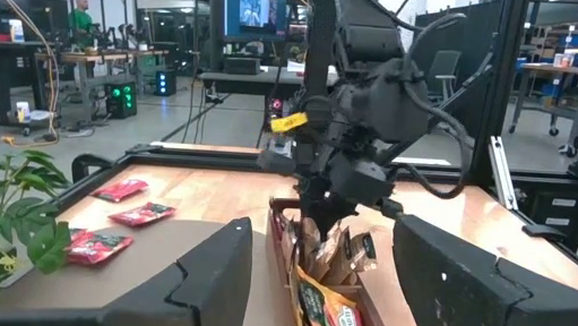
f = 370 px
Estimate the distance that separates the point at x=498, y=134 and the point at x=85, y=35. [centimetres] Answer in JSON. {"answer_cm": 471.9}
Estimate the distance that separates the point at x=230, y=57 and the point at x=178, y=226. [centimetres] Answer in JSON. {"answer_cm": 89.8}
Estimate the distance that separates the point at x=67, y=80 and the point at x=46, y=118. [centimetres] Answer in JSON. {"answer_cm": 52.9}
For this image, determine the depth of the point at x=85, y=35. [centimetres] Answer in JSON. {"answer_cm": 423.7}
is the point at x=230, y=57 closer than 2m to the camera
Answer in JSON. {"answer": true}
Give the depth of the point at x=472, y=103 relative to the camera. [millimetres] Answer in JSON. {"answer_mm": 741}
